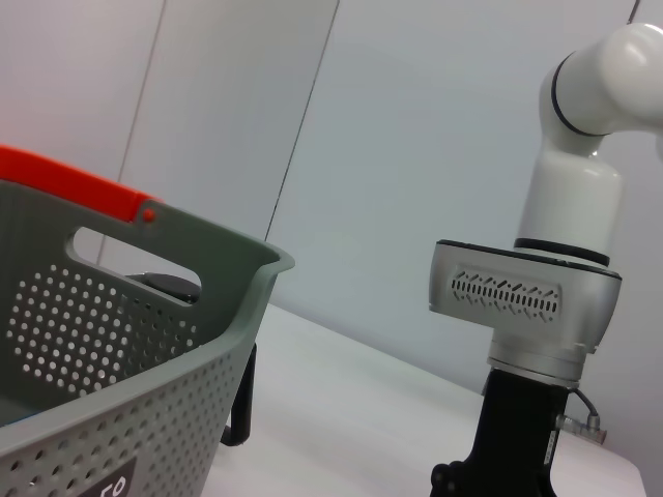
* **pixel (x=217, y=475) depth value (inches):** 18.9
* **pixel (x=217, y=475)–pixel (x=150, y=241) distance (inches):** 7.3
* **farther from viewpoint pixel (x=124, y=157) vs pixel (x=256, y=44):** pixel (x=256, y=44)
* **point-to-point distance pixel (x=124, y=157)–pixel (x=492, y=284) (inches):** 15.3
